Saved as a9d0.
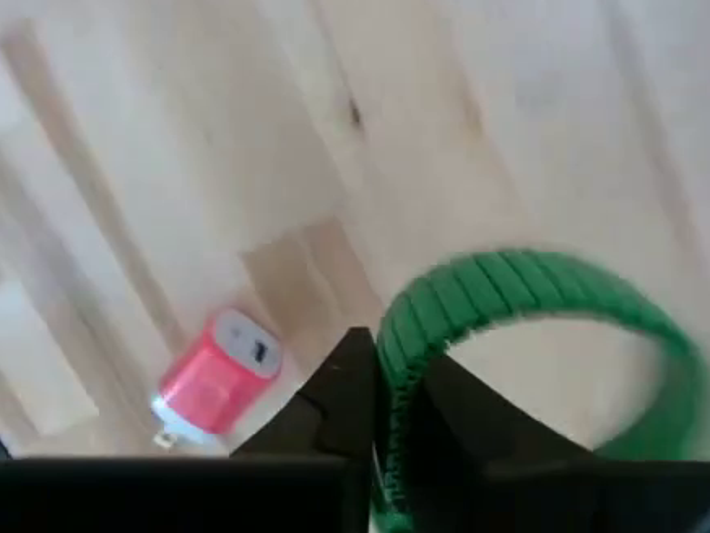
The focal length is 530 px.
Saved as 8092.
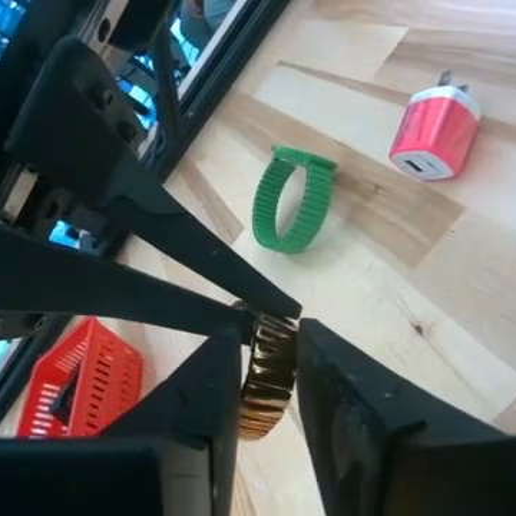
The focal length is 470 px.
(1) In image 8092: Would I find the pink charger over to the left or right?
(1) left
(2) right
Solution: (2) right
